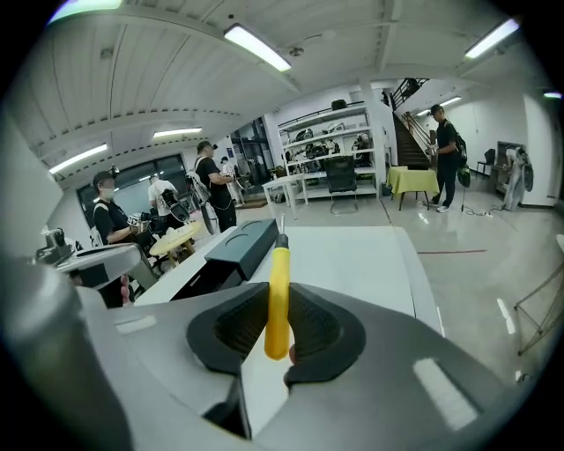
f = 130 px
Please tell me the depth of point (327, 234) as seen from the camera. [meters] A rough figure will do. 0.4 m
What is the distance between the camera and point (170, 178)? [meters] A rough figure will do. 3.8 m
In terms of distance to the camera, which is greater: point (331, 247) or point (334, 190)? point (334, 190)
How far back from the lens is point (196, 134)? [meters] A rough figure will do. 3.6 m
